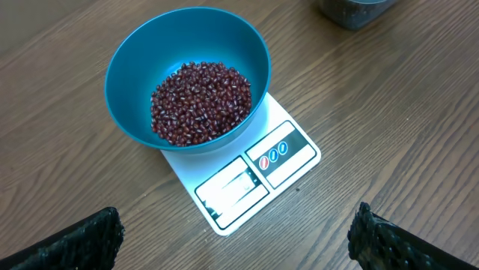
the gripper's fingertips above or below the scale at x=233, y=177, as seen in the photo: below
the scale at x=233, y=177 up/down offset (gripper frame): down 9.5 cm
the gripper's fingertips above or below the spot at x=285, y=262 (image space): above
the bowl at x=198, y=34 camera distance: 29.6 cm
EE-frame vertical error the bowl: up 5.3 cm
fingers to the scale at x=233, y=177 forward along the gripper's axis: 16.1 cm
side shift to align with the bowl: left 5.1 cm
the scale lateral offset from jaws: left 0.7 cm
